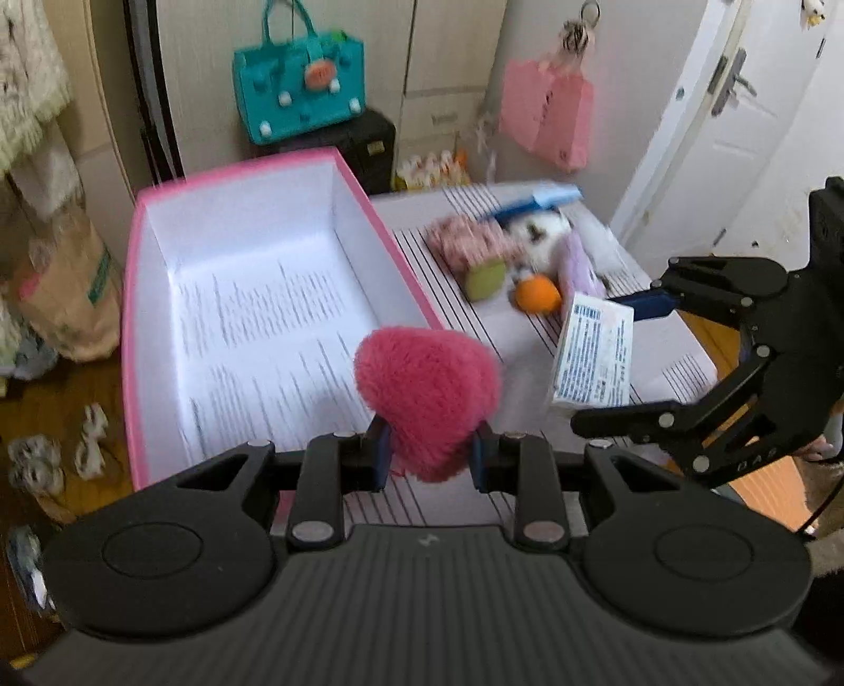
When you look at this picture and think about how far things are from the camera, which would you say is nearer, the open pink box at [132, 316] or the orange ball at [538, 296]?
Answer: open pink box
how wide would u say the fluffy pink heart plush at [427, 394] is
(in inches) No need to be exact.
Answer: 2
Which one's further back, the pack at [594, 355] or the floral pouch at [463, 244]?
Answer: floral pouch
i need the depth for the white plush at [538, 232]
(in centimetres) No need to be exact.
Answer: 41
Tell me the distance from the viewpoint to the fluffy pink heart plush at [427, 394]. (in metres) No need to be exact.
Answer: 0.13
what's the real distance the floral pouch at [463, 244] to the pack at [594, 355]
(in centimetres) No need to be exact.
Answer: 23
